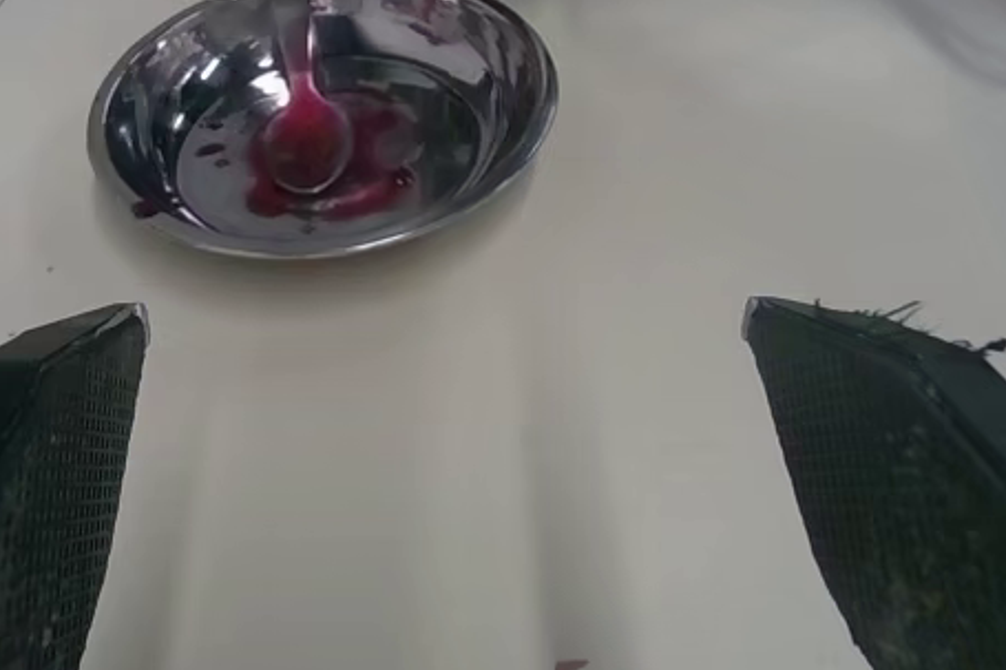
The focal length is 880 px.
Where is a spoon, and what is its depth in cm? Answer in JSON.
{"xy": [306, 138], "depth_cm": 26.5}
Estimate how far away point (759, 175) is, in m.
0.256
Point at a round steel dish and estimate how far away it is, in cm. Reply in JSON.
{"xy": [438, 69], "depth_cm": 28.7}
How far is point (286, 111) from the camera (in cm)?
26.8
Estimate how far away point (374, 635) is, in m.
0.171
